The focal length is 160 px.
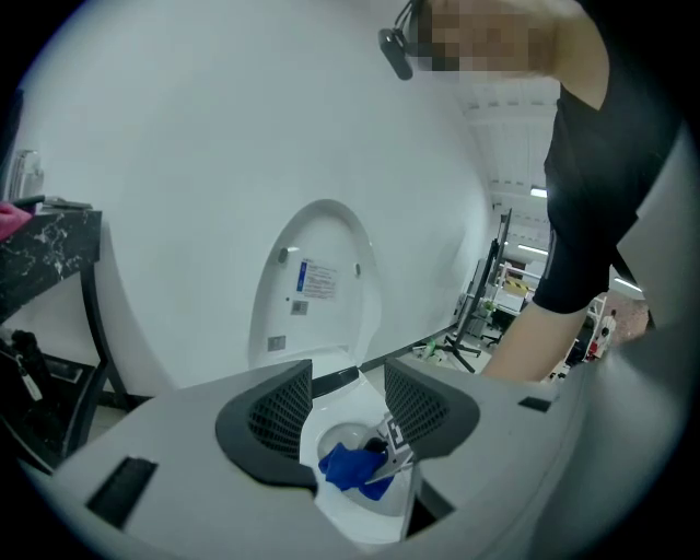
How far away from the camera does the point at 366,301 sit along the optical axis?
619 millimetres

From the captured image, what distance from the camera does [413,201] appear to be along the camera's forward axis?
74.6 cm

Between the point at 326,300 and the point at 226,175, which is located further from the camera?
the point at 326,300

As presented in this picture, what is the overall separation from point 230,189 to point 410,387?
0.46 meters

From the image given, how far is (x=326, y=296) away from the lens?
51.3cm

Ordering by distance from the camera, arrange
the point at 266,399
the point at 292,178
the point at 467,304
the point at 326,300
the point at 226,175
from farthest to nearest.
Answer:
the point at 467,304 > the point at 326,300 > the point at 292,178 > the point at 226,175 > the point at 266,399

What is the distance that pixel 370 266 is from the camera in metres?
0.59

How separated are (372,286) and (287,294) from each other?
12.21 inches

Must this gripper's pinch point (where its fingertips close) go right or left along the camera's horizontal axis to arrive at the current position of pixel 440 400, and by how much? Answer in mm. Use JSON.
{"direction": "right", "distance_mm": 32}

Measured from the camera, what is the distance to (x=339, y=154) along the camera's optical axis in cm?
44.3

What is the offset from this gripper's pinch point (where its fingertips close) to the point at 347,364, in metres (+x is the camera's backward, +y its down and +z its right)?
(-0.421, 0.248, -0.021)

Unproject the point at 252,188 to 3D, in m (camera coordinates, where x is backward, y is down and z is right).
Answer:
(-0.329, -0.211, -0.234)

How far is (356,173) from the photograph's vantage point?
19.59 inches

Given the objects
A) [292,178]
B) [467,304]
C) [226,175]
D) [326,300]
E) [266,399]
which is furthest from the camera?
[467,304]

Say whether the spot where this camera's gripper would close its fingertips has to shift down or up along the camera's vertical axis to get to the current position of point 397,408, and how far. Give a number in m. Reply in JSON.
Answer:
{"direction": "down", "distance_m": 0.035}

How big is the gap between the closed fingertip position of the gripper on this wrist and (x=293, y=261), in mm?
363

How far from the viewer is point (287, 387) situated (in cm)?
7.7

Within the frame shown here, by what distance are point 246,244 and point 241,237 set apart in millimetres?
20

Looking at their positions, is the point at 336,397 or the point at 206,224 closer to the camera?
the point at 206,224

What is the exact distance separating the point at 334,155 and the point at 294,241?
0.961ft

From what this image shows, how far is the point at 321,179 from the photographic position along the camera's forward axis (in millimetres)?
429

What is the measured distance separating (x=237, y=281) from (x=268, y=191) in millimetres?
233

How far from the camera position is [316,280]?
1.574 ft

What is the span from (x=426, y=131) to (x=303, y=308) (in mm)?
1061

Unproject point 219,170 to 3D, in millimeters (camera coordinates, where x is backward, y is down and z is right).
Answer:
(-270, -241, -294)

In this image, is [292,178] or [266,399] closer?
[266,399]

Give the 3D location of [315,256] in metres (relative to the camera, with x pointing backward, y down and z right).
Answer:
(-0.462, -0.061, -0.102)
